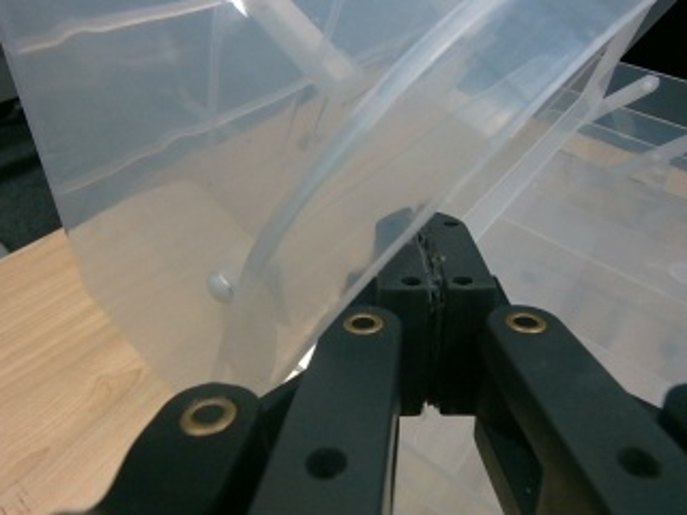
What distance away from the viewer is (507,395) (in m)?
0.068

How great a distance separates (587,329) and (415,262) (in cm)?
31.2

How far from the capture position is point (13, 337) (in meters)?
0.357

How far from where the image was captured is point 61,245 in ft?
1.400

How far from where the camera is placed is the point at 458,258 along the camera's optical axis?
0.307 ft

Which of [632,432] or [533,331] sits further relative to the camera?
[533,331]

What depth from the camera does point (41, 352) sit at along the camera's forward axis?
348 mm

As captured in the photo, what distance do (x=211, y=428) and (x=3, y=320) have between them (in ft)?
1.280

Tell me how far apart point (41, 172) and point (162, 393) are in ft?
5.186

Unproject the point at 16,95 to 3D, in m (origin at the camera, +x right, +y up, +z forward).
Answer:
(-0.988, 0.492, 1.491)

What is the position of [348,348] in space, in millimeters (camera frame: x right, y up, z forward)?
(1, -14, 71)

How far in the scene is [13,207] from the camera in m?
1.474

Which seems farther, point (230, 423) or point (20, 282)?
point (20, 282)

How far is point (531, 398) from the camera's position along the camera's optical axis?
6.0cm

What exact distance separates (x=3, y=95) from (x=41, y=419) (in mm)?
1529

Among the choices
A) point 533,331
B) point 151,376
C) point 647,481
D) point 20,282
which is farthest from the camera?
point 20,282

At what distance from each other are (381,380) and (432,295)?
0.029 meters

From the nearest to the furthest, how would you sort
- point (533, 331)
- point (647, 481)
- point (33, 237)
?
point (647, 481) → point (533, 331) → point (33, 237)

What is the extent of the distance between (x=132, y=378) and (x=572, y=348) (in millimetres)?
327

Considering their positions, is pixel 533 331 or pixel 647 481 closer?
pixel 647 481

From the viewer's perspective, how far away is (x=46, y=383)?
1.084 ft

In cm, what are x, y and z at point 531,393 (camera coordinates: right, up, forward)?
(2.5, -1.8, 6.0)

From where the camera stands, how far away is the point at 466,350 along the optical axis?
0.282 feet
